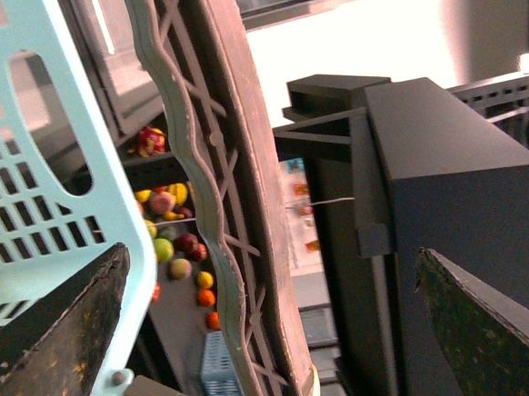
L/R of the teal basket seen at x=24, y=234 w.r.t. gripper:
Left
jaw tips to the teal basket seen at x=24, y=234 forward along the gripper's axis:
0.146 meters
